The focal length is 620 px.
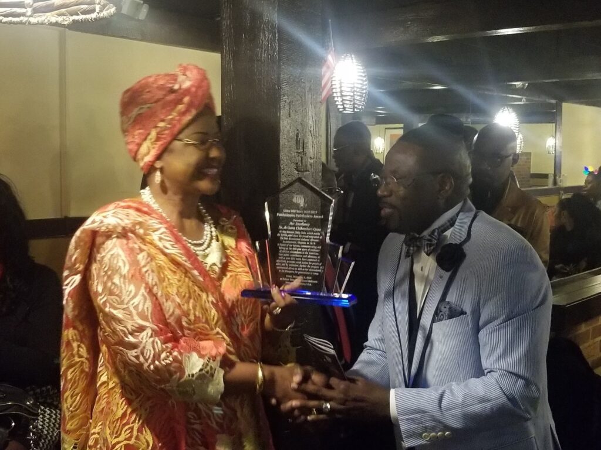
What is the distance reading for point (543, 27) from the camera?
376 centimetres

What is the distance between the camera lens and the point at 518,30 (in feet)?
12.8

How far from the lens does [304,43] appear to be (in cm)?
175

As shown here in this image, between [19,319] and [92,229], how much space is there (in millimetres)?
994

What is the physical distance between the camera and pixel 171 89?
56.2 inches

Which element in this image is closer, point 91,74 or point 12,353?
point 12,353

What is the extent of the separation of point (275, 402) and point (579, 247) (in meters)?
3.59

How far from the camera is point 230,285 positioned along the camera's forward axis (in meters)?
1.49

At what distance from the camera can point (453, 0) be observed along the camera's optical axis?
12.7ft

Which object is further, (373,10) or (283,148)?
(373,10)

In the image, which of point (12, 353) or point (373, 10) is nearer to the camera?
point (12, 353)

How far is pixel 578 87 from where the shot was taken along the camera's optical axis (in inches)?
384

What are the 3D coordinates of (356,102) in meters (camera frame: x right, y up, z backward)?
(0.45, 0.99, -5.03)

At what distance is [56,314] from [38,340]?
0.36 feet

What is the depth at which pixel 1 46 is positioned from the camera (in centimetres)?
330

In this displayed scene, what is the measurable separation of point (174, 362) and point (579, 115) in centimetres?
1191

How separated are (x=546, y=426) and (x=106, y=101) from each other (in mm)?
3137

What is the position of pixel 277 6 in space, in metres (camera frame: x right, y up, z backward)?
(-0.06, 0.60, -1.69)

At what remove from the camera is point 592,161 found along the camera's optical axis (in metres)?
11.8

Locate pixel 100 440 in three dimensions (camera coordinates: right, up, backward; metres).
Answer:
(-0.47, -0.50, -1.45)

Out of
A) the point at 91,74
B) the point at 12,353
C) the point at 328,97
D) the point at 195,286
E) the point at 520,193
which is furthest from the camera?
the point at 328,97

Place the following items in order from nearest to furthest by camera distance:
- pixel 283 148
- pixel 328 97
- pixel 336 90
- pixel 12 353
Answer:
pixel 283 148 < pixel 12 353 < pixel 336 90 < pixel 328 97

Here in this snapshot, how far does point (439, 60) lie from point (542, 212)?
3684 mm
